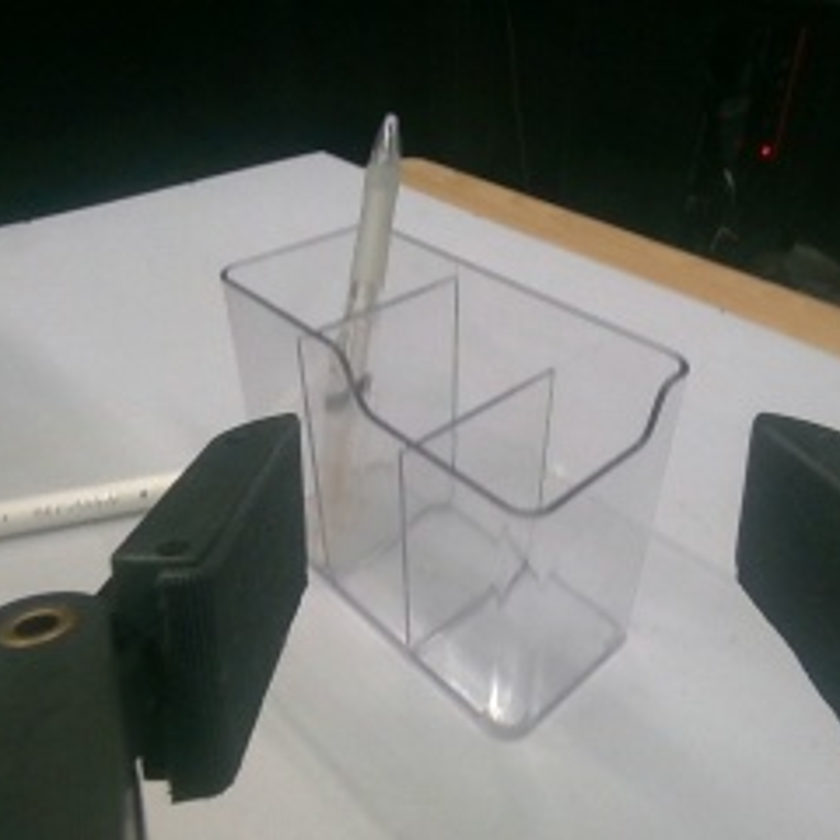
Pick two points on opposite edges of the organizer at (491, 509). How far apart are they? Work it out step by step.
Actual size ≈ 15.2 cm
Edge pixels: (268, 252), (636, 591)
Size in pixels = sqrt((636 - 268)^2 + (591 - 252)^2) = 500 px
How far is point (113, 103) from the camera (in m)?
0.78
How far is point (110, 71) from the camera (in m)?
0.77
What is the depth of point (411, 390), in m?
0.25
